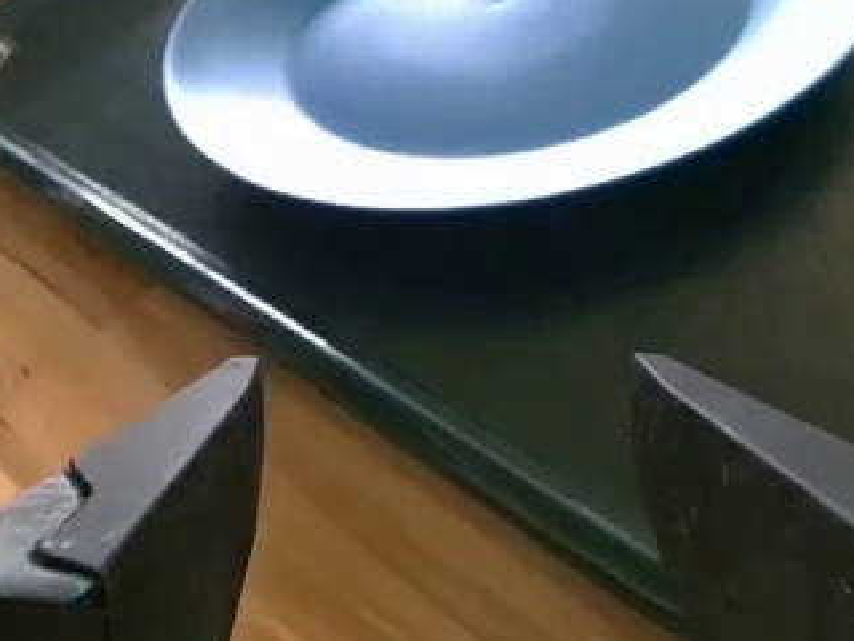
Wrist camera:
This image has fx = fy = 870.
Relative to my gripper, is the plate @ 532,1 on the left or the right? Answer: Right.
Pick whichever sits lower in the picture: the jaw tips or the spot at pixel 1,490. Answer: The spot at pixel 1,490.
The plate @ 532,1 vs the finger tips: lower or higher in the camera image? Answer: Higher.
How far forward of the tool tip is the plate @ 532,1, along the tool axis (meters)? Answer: 0.235m.
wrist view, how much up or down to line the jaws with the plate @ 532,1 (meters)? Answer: 0.027m up.
